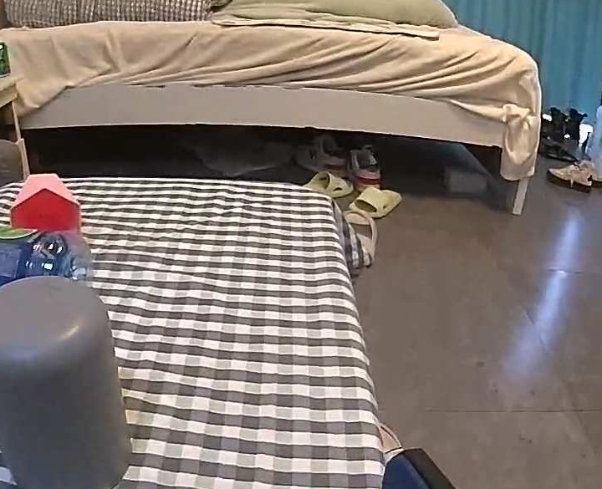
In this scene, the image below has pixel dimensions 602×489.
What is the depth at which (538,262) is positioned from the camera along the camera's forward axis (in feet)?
5.199

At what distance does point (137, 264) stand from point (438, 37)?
1565mm

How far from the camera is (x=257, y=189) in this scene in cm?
57.7

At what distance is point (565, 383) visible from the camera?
1.092 meters

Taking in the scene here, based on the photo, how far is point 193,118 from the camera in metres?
1.641

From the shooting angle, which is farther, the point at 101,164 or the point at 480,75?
the point at 101,164

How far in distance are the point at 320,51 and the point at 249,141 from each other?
0.649m

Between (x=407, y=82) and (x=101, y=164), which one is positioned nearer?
(x=407, y=82)

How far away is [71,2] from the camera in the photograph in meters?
1.598

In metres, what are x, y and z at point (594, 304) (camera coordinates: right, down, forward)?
(0.925, 0.151, 1.404)

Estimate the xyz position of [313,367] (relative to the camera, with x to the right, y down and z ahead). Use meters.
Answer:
(0.010, 0.079, 0.329)

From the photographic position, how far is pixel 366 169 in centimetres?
186.2

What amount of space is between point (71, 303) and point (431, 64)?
1.634m

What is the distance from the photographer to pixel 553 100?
3.245 meters

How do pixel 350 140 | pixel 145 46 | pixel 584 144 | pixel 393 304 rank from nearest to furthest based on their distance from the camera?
1. pixel 393 304
2. pixel 145 46
3. pixel 350 140
4. pixel 584 144

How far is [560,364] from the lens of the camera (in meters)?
1.153

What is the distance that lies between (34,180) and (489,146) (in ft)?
5.832

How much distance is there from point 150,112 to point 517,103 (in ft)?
4.171

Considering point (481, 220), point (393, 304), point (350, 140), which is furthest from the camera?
point (350, 140)

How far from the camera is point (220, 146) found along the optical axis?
210.2 centimetres

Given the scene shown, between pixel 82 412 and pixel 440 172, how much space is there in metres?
2.029

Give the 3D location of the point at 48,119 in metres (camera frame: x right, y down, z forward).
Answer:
(-0.847, -0.457, 1.594)
